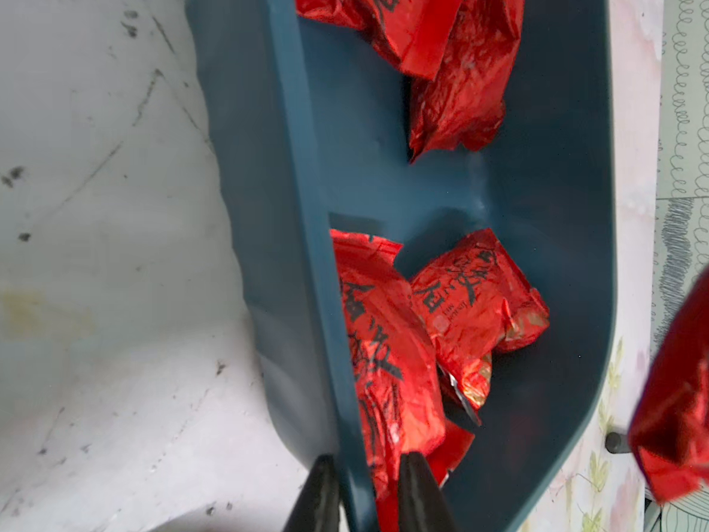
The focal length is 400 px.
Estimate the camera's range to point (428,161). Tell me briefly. Along the camera's viewing axis, point (428,161) is 189 mm out.
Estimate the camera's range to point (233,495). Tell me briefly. Along the camera's viewing axis, point (233,495) is 139 mm out.
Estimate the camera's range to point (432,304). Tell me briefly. Along the camera's viewing axis, point (432,304) is 169 mm out.
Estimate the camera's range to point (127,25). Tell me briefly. Along the camera's viewing axis, point (127,25) is 109 mm out.
